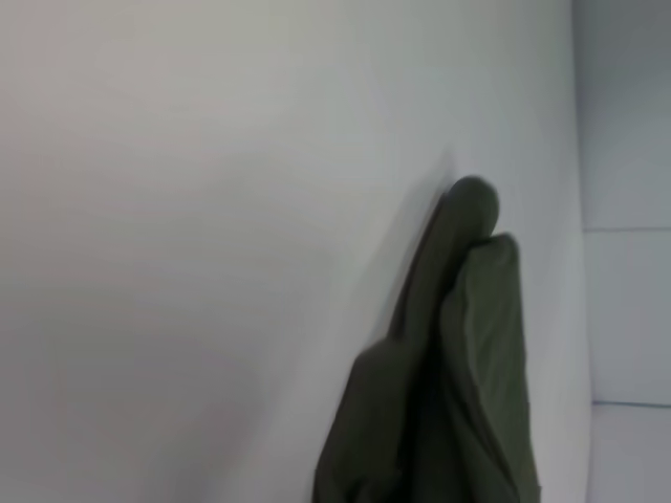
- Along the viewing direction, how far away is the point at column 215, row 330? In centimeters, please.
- Approximately 12.8 centimeters.
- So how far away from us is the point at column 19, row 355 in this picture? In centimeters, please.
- It's about 8.8 centimeters away.
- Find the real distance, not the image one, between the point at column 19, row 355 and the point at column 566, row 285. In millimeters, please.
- Best guess: 783 millimeters.
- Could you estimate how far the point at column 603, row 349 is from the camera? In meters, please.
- 1.121 meters from the camera.
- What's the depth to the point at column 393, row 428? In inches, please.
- 7.8 inches, roughly.
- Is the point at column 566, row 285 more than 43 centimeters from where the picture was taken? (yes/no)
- yes
